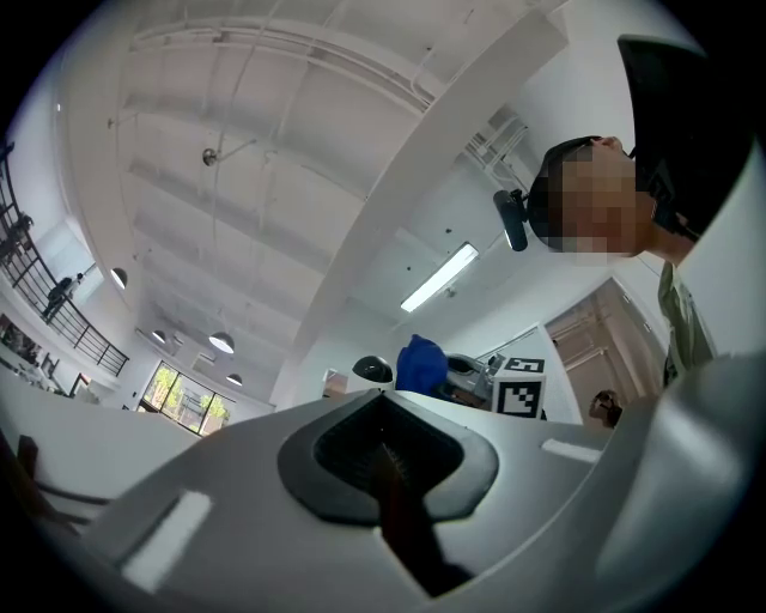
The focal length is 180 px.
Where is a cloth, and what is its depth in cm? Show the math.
Location: (421, 363)
Edges: (398, 360), (447, 369)
Apparent size = √((447 − 398)² + (369 − 360)²) = 50 px
Actual size ≈ 7.9 cm
Distance from the camera = focal length × actual size ÷ apparent size = 180 × 7.9 ÷ 50 = 28.4 cm
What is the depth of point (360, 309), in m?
3.621
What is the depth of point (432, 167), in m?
0.658
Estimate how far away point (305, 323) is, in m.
1.539
